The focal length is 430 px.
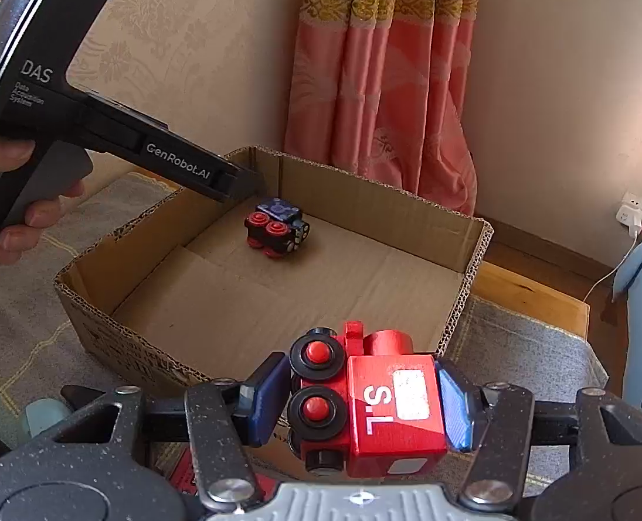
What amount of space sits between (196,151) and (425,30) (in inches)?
29.23

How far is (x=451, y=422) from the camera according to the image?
0.104 metres

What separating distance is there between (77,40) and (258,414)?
6.21 inches

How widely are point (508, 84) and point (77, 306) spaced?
1.206 metres

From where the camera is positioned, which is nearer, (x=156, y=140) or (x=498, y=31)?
(x=156, y=140)

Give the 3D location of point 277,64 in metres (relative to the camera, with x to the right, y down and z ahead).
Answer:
(-0.085, -0.361, 0.747)

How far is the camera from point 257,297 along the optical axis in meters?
0.355

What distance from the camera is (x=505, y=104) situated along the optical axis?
3.700ft

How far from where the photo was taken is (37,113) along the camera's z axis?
0.143 m

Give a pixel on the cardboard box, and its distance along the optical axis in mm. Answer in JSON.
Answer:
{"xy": [271, 305], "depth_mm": 348}

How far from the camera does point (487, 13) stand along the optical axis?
999mm

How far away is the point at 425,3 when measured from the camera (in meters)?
0.730

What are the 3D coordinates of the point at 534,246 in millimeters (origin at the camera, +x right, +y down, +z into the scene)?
(698, -46, 1314)

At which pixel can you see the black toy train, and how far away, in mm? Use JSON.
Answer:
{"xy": [278, 228], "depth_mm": 379}

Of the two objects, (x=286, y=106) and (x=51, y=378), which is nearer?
(x=51, y=378)

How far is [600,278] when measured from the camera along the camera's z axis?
4.034 feet

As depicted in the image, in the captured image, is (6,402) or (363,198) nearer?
(6,402)

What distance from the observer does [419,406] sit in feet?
0.350

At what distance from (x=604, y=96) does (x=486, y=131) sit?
14.98 inches
